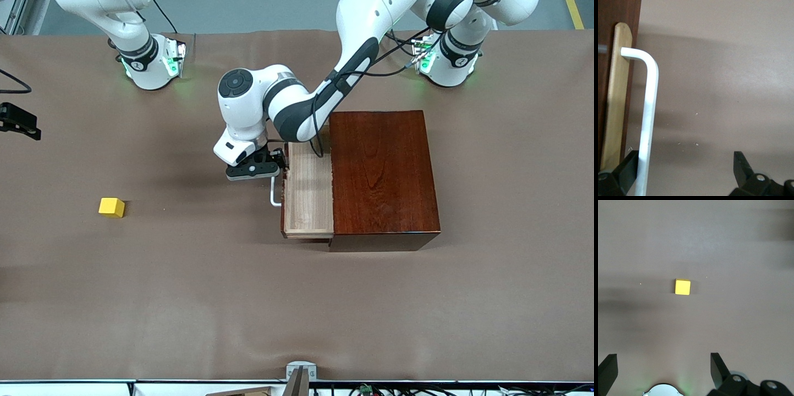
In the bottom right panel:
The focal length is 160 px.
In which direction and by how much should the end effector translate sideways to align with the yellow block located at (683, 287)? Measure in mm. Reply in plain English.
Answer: The TCP must translate sideways to align with the yellow block located at (683, 287), by 45 mm to the right.
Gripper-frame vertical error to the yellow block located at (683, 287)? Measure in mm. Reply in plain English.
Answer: The tool-frame vertical offset from the gripper line to the yellow block located at (683, 287) comes out to 54 mm up.
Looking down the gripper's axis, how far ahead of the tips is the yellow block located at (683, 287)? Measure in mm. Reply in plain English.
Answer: Projected onto the approach axis, the distance from the fingertips to the yellow block located at (683, 287) comes to 396 mm.
